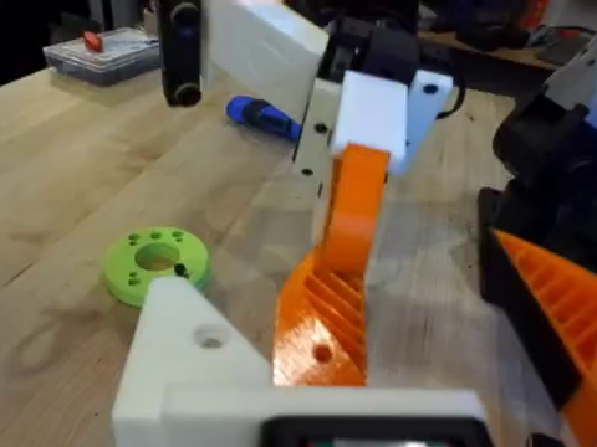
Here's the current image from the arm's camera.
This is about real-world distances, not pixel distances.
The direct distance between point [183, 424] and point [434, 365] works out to 29.1cm.
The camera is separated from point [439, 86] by 22.8cm.
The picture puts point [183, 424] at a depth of 10.4cm.
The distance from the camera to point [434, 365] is 35.6cm.
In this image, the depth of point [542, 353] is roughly 13.7cm.
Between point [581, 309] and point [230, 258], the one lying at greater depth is point [230, 258].
